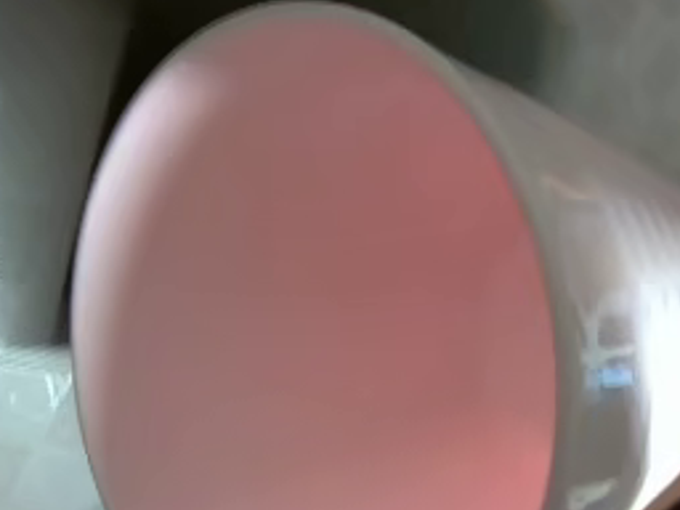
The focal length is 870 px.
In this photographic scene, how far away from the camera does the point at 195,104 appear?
4.22 inches

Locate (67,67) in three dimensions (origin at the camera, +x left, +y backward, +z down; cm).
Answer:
(3.4, -11.0, -2.3)

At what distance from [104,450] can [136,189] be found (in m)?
0.04

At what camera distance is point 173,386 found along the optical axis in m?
0.11

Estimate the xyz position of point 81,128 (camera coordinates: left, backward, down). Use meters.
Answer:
(0.034, -0.114, -0.016)

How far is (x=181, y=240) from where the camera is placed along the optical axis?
113mm

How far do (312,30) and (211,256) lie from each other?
0.03m

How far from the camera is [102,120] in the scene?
0.12 metres

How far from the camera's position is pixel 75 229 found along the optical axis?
120mm

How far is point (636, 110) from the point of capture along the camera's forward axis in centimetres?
18.3

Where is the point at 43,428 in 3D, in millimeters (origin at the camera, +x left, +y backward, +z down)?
(45, -131, 27)

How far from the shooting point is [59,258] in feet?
0.40

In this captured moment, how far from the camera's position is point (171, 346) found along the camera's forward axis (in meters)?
0.12

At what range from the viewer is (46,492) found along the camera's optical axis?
0.14 m
